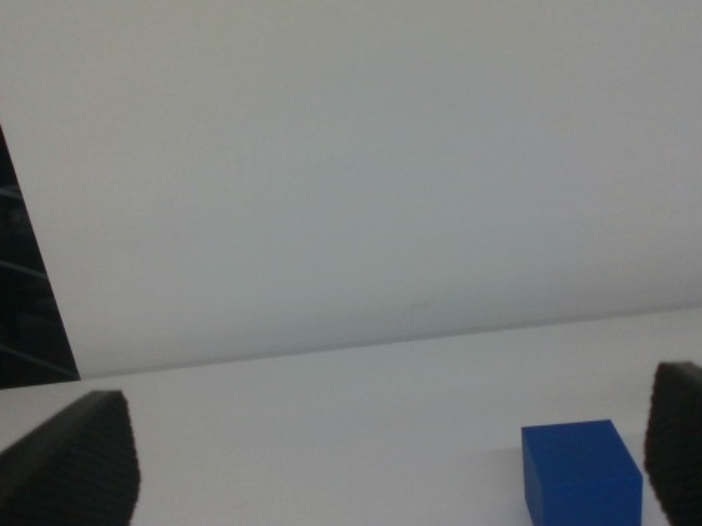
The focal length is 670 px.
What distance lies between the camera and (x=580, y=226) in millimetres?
616

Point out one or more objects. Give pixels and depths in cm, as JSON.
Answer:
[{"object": "blue cube", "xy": [581, 470], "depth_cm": 33.0}]

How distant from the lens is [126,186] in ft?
1.97

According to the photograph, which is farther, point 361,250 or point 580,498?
point 361,250

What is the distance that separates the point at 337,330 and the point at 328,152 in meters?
0.17

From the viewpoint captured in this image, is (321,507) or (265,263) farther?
(265,263)

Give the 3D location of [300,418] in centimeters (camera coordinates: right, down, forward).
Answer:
(-3.8, 11.8, 50.8)

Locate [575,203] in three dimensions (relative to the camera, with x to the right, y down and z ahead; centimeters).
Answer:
(20.6, -5.5, 60.8)

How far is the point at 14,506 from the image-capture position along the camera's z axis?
84 millimetres

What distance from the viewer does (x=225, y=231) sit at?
0.61 metres

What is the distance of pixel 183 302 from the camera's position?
0.64m

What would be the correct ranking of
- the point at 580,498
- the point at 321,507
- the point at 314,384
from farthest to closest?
1. the point at 314,384
2. the point at 321,507
3. the point at 580,498

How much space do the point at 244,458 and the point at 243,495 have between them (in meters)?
0.04

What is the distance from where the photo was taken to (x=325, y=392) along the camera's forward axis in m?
0.54

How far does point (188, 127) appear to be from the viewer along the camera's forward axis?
58.1cm

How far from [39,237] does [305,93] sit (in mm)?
275

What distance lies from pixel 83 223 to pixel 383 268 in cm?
27.5

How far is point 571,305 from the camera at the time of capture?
2.110ft
